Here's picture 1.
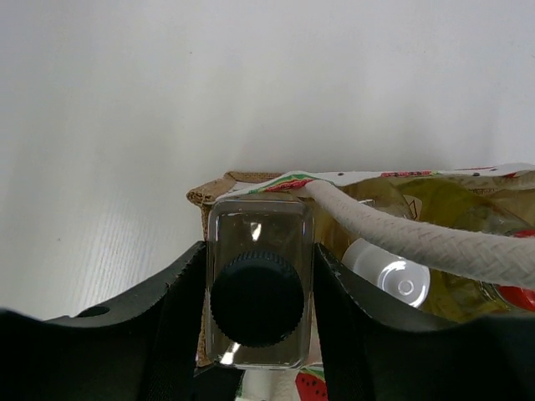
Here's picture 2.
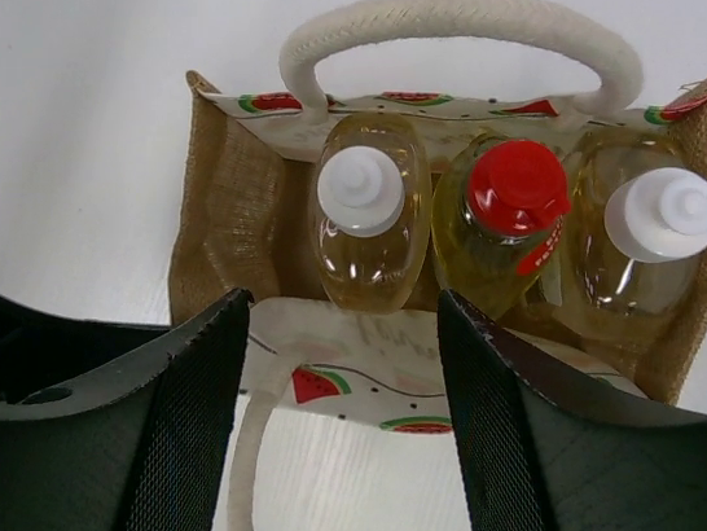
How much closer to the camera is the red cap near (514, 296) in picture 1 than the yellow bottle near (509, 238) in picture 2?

0.059 meters

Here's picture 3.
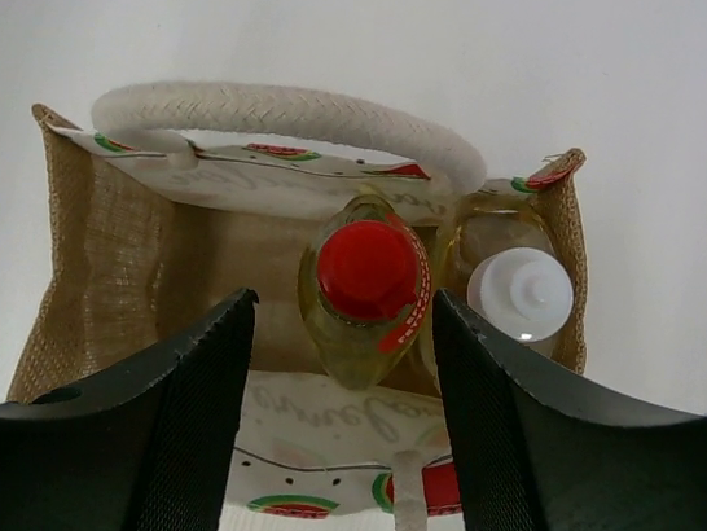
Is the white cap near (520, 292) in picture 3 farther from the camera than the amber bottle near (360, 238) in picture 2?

No

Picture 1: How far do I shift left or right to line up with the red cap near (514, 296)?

Right 0.088 meters

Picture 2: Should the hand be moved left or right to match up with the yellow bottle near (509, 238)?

Right

